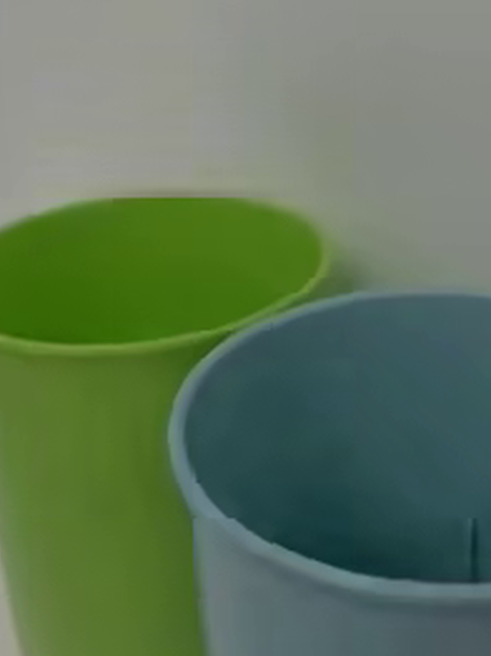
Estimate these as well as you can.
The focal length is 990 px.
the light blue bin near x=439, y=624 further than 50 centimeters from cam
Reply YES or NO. NO
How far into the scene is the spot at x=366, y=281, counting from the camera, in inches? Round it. 18
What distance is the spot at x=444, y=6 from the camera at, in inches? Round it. 14
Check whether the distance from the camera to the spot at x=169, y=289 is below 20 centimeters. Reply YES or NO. NO
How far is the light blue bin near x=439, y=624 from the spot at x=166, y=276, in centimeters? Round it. 30
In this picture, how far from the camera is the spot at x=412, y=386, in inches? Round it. 15
